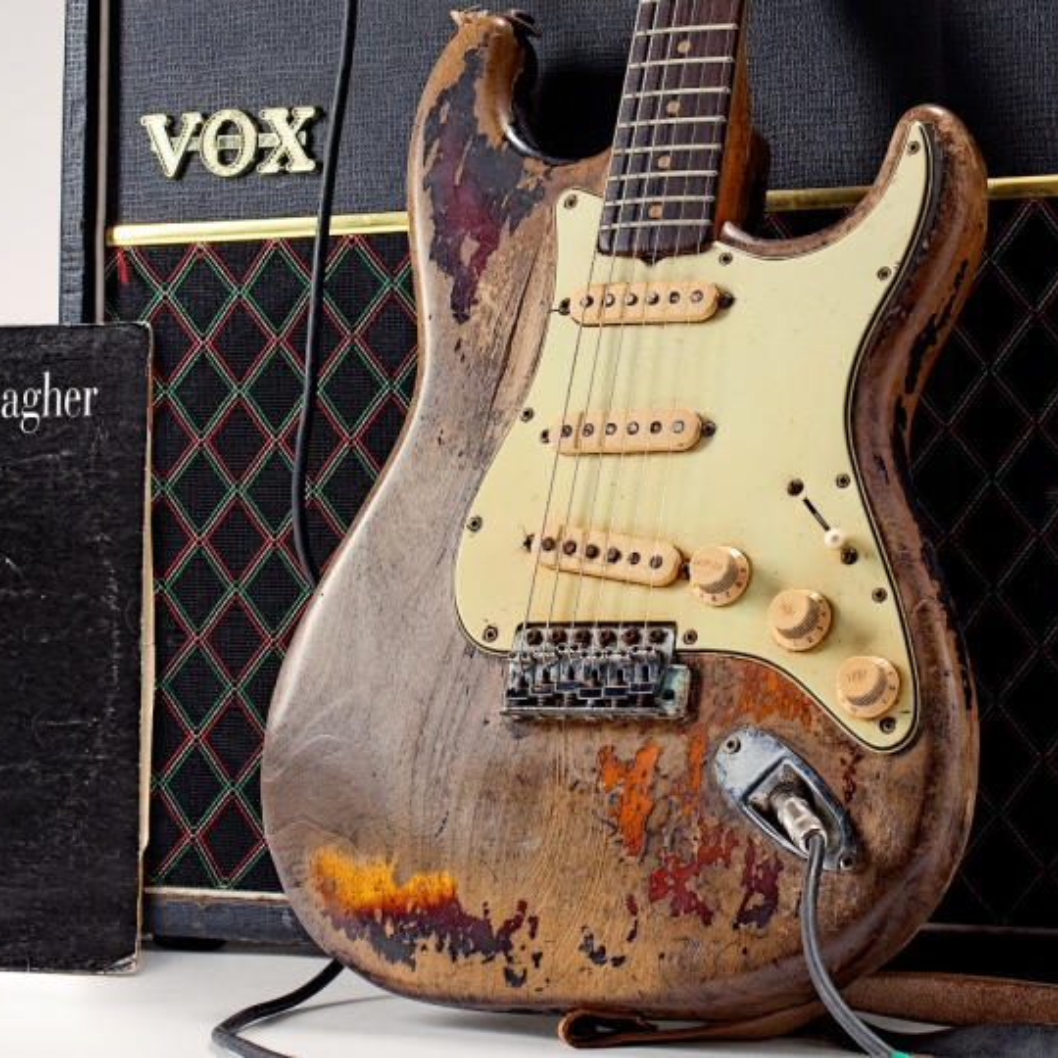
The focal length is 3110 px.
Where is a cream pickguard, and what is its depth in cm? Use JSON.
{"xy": [721, 473], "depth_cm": 138.5}
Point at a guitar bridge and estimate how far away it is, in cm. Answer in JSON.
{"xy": [594, 673], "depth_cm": 137.7}
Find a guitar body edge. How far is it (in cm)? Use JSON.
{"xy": [590, 800], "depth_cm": 136.9}
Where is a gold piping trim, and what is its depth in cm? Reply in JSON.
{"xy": [253, 230], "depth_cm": 165.5}
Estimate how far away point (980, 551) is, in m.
1.52
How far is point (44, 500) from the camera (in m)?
1.55
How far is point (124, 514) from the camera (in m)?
1.53
